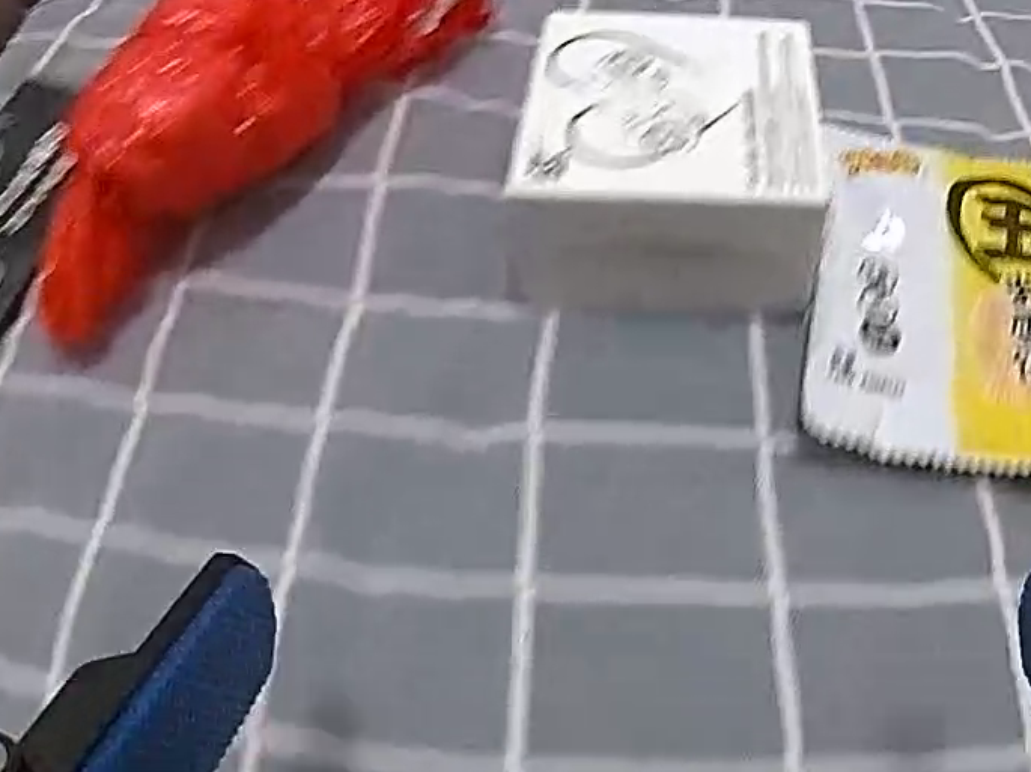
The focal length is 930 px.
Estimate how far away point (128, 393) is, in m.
0.20
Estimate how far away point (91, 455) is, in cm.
18.7
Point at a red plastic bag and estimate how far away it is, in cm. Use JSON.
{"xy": [301, 0], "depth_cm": 22.0}
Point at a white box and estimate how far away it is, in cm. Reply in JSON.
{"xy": [670, 176], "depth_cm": 19.9}
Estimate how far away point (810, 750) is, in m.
0.15
